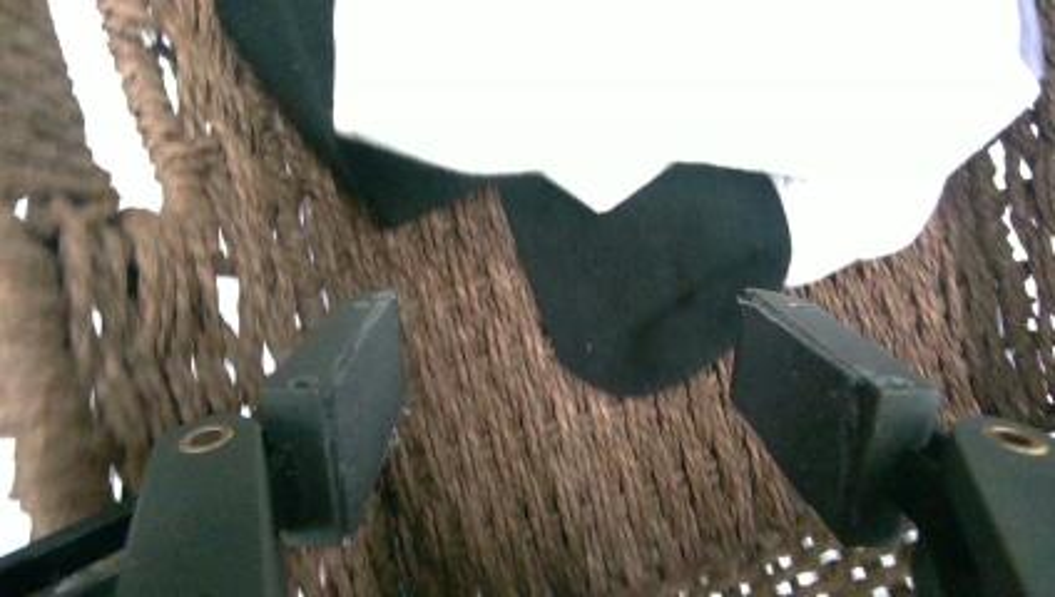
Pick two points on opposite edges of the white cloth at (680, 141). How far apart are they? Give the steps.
Real span ≈ 18.9 cm
Opposite edges: (371, 141), (986, 141)
Span in pixels = 986 − 371 = 615 px
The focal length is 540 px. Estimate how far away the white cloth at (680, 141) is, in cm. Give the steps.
Distance = focal length × real span ÷ span in pixels = 540 × 18.9 ÷ 615 = 16.6 cm
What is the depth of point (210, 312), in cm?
11.5
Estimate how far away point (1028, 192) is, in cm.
19.7
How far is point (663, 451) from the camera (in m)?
0.191
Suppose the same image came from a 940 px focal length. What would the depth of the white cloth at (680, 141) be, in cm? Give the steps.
Distance = focal length × real span ÷ span in pixels = 940 × 18.9 ÷ 615 = 28.9 cm
